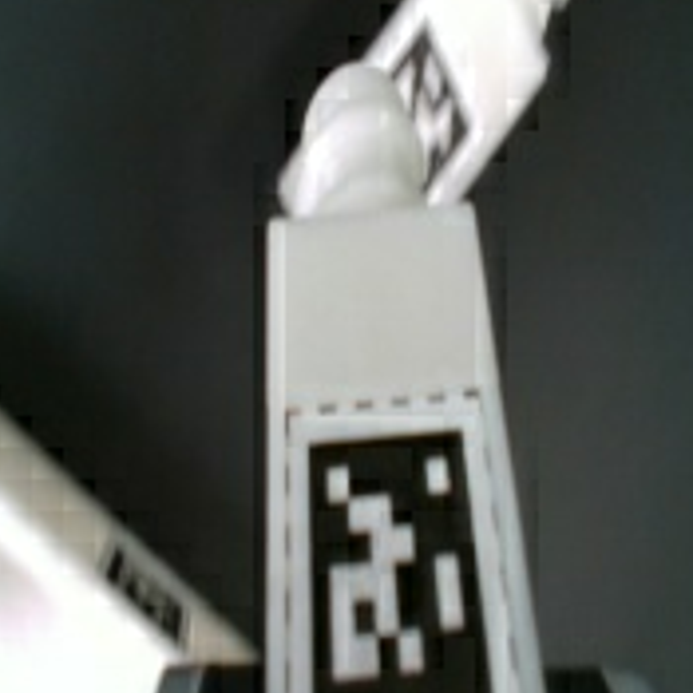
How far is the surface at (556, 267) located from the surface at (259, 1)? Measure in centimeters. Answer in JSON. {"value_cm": 10.0}
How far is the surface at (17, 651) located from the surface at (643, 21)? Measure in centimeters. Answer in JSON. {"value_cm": 21.2}
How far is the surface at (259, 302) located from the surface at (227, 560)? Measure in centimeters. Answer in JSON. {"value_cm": 4.3}
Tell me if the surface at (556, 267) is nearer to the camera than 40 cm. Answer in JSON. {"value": true}
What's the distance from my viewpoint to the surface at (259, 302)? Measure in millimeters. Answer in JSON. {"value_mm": 179}
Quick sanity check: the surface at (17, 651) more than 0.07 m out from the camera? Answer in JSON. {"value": true}
